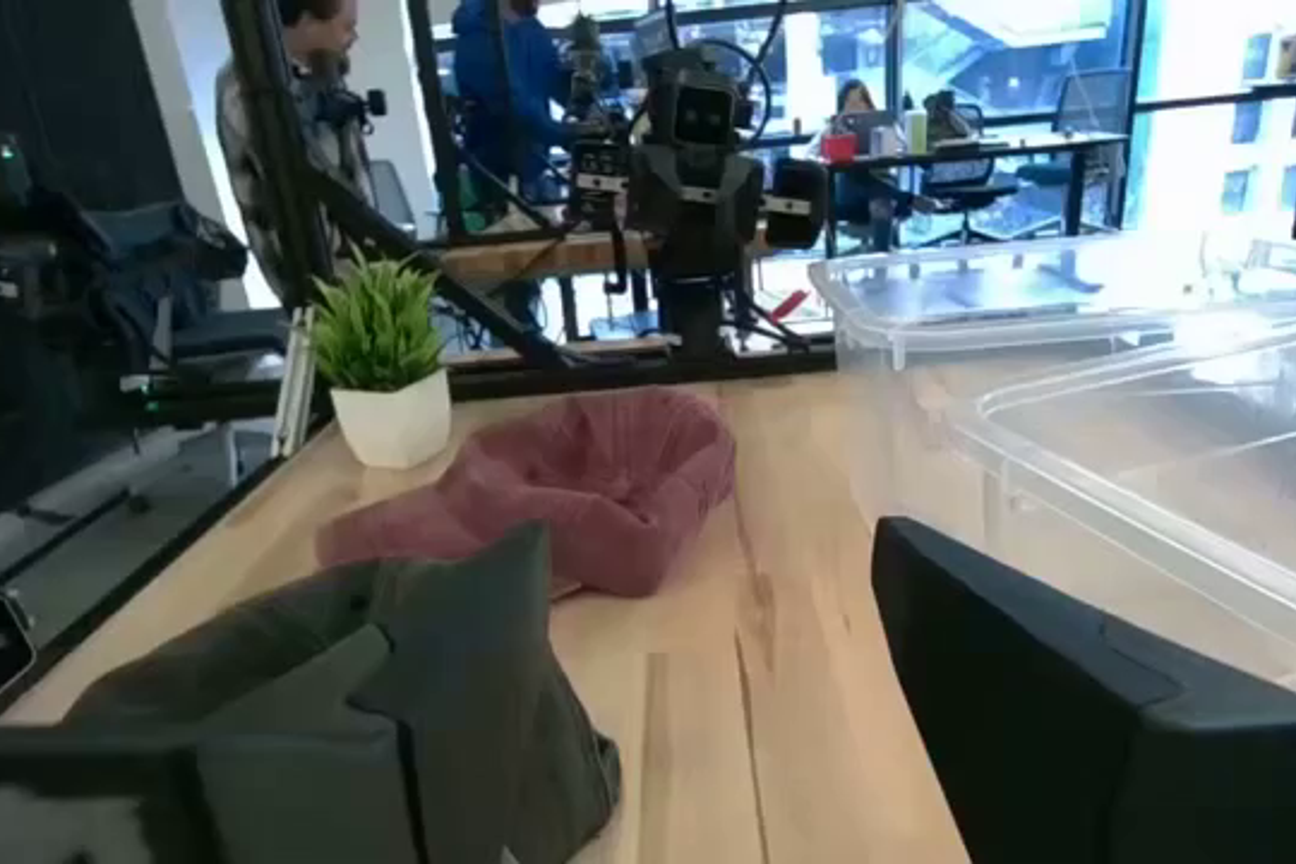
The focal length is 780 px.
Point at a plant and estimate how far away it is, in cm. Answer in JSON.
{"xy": [378, 344], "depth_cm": 57.7}
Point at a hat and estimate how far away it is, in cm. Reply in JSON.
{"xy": [606, 466], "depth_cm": 53.7}
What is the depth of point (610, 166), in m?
0.56
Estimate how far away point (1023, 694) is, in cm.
7.2
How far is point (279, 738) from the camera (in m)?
0.04
